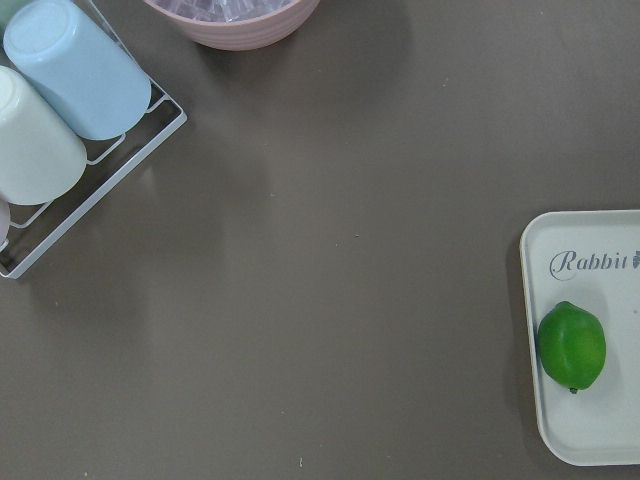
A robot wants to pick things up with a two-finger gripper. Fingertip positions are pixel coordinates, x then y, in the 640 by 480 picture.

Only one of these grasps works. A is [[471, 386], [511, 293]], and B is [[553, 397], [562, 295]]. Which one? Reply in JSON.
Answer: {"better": "B", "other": "misses"}

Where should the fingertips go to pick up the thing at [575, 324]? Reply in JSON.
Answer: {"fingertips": [[520, 317], [606, 369]]}

